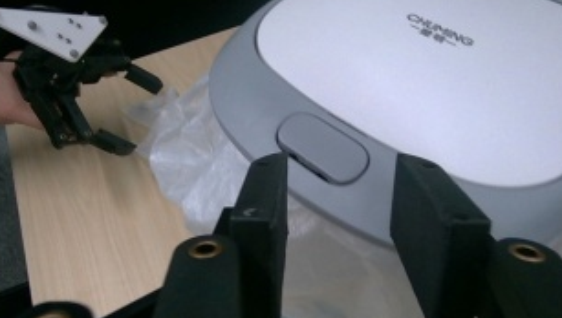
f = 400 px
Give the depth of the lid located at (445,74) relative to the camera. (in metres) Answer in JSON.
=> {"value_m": 0.182}
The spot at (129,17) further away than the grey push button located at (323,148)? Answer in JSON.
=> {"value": true}
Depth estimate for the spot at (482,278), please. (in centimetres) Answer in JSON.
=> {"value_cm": 7.2}
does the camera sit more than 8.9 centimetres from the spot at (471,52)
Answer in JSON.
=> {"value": true}
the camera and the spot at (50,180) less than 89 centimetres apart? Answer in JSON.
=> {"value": true}
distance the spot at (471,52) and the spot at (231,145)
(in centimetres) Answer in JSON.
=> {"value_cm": 12.5}
